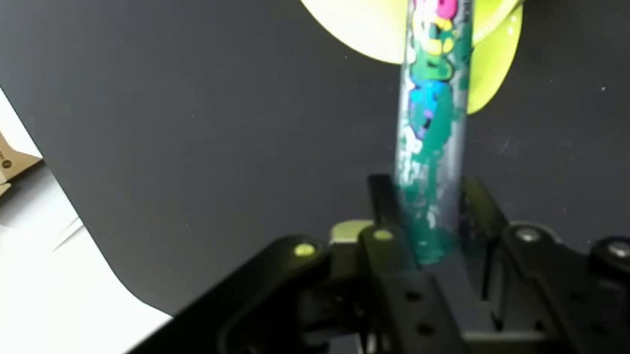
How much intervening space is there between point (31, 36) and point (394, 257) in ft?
1.840

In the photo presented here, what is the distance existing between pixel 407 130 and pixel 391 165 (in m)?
0.197

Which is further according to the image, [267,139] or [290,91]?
[267,139]

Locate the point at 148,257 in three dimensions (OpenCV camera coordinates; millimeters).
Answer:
(-213, 102, 718)

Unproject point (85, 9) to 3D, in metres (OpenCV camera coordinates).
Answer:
(-0.195, -0.143, 0.468)

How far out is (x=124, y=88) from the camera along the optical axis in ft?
1.661

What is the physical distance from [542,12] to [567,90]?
0.039 meters

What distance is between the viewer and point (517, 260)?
4.64 inches

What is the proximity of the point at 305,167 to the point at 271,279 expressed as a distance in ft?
0.973

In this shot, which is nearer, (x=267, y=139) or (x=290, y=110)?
(x=290, y=110)

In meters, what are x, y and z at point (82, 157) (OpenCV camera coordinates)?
(-0.275, -0.024, 0.661)

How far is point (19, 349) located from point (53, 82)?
4.148ft

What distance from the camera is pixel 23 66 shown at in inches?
24.19

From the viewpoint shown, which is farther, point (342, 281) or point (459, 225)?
point (459, 225)

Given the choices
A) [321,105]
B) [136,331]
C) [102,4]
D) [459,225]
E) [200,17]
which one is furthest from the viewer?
[136,331]

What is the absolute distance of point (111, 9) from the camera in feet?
1.454

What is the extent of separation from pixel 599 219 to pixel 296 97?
19.4cm

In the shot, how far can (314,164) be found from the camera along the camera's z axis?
1.302 ft

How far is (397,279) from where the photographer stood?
103 millimetres

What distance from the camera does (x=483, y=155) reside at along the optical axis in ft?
0.989

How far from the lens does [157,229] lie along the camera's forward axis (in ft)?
2.127

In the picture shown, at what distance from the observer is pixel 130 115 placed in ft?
1.735

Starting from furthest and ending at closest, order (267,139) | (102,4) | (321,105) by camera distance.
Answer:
(102,4) > (267,139) > (321,105)
